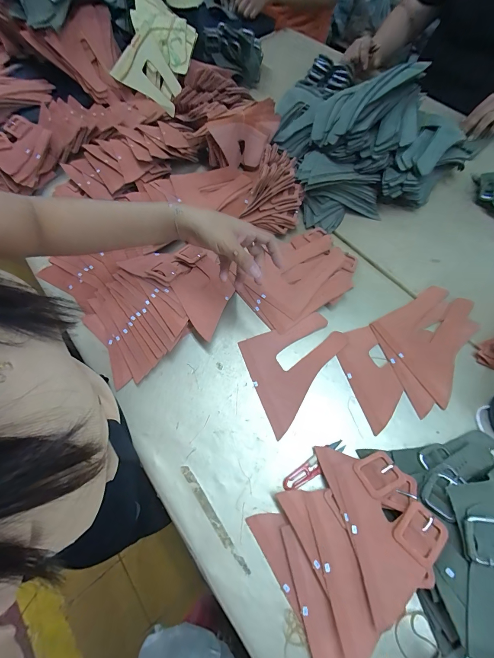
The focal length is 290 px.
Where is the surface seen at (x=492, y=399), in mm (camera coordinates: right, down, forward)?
(368, 105, 454)

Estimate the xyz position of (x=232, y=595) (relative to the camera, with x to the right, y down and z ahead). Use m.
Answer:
(-0.018, 0.323, 0.369)

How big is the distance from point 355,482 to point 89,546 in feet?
1.23

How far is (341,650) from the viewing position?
333 mm

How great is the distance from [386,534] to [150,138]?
2.739 feet

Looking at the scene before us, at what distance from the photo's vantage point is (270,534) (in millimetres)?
390

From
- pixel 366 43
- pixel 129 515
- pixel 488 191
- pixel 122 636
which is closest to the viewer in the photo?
pixel 129 515

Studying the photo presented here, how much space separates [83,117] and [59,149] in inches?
4.06

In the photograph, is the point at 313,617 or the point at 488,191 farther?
the point at 488,191

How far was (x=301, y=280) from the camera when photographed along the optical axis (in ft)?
1.72

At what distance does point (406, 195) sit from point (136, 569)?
4.209 feet

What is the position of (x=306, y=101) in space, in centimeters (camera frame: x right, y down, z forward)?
(13.4, -51.3, 63.5)

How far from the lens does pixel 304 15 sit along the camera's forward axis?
101.9 cm

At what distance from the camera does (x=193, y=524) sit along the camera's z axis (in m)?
0.40

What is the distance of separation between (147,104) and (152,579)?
4.527 feet

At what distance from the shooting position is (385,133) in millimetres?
515

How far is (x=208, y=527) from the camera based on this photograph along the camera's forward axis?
39.7 centimetres

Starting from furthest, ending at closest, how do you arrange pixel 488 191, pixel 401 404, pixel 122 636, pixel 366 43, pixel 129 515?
pixel 122 636, pixel 366 43, pixel 488 191, pixel 401 404, pixel 129 515

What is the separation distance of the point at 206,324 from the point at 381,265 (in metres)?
0.35

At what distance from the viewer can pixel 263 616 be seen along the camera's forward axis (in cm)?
36.2

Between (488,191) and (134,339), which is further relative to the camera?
(488,191)

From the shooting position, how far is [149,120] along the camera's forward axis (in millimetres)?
669

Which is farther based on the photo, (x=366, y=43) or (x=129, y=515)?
(x=366, y=43)
